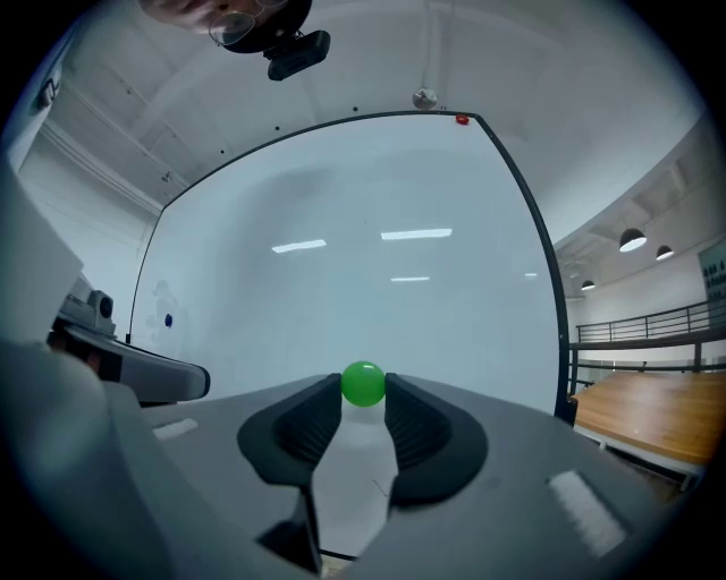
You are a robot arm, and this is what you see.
What distance is the big whiteboard at <374, 283> from the camera at? (in cm) Roughly is fine. Reply in plain English.
Measured from the camera, the big whiteboard at <374, 283> is 19 cm away.

What distance is the spot at <268, 255> from the camera at? (in cm) Roughly is fine. Reply in plain English.
Measured from the camera, the spot at <268, 255> is 23 cm away.

What distance is the green magnet at <363, 383> from the camera at? (in cm) Roughly is fine. Reply in plain English.
Measured from the camera, the green magnet at <363, 383> is 10 cm away.

What distance is the spot at <371, 164> from the camera at? (in cm) Roughly is fine. Reply in plain English.
Measured from the camera, the spot at <371, 164> is 24 cm away.

What distance is the spot at <271, 199> from the camera at? (in cm) Roughly is fine. Reply in plain English.
Measured from the camera, the spot at <271, 199> is 26 cm away.

